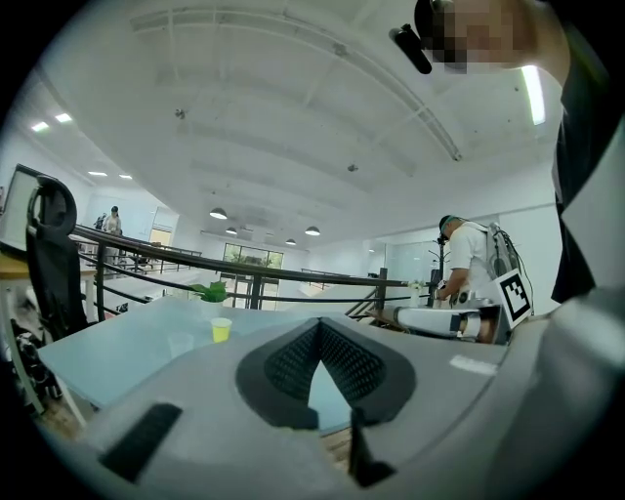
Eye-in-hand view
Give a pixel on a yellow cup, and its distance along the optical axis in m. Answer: column 222, row 330, 0.41 meters
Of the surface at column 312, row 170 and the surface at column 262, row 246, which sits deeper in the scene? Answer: I think the surface at column 262, row 246.
